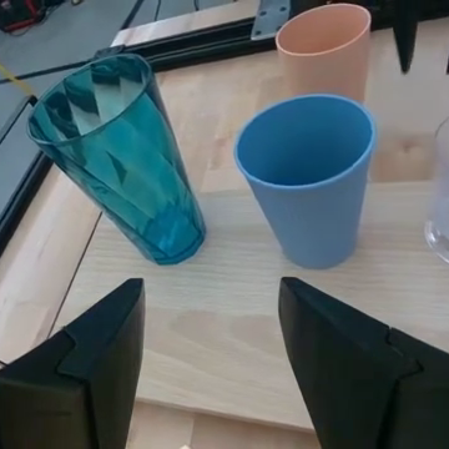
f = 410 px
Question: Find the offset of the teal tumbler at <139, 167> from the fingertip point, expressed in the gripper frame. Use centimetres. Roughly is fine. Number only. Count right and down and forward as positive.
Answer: [-4, +0, +16]

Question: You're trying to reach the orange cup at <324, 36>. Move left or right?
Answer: right

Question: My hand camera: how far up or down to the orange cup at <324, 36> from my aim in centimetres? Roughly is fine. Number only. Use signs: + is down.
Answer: -10

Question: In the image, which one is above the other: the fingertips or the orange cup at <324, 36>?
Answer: the orange cup at <324, 36>

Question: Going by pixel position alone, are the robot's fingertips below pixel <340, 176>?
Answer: yes

